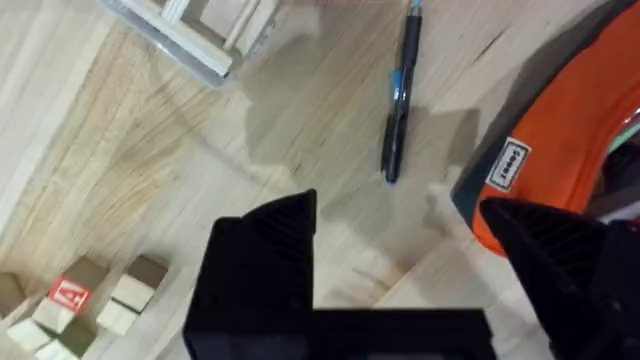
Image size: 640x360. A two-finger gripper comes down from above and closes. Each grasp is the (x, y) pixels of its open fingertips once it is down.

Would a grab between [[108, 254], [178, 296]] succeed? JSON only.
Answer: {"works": true}

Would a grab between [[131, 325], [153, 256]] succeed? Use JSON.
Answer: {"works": true}

